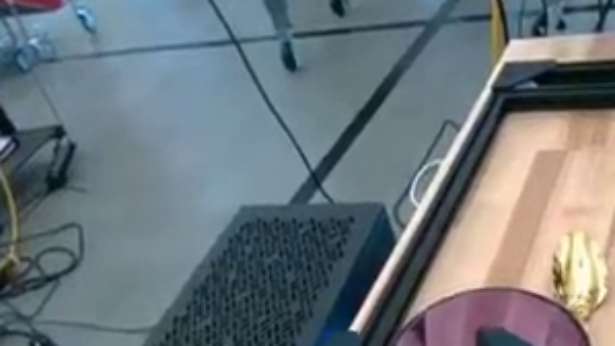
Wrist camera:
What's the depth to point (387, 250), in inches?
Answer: roughly 35.7 in
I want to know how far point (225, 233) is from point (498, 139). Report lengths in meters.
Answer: roughly 0.459 m
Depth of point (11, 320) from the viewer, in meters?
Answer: roughly 2.078 m
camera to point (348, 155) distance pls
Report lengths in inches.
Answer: roughly 90.3 in
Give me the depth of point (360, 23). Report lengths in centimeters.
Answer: roughly 328.8 cm
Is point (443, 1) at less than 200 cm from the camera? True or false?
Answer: false
